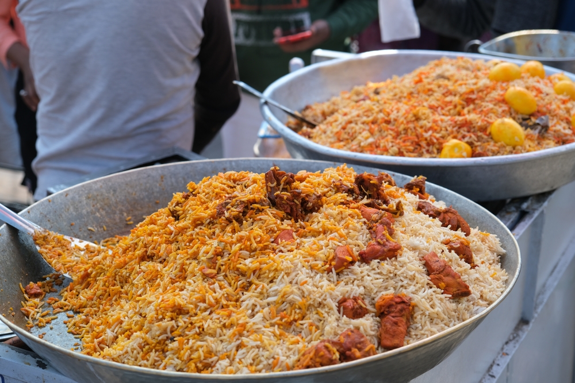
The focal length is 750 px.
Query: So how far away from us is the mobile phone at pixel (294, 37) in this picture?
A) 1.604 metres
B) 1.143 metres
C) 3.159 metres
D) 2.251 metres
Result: D)
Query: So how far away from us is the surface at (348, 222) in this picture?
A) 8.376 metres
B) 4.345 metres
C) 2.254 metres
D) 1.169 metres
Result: D)
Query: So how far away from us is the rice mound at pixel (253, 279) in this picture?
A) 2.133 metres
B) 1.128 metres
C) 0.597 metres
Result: B)
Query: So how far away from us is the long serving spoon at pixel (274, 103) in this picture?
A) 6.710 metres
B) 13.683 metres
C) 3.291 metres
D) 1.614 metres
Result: D)
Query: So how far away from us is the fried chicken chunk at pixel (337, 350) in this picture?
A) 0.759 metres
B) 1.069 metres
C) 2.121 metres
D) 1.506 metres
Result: B)
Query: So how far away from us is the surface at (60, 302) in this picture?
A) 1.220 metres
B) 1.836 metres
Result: A)
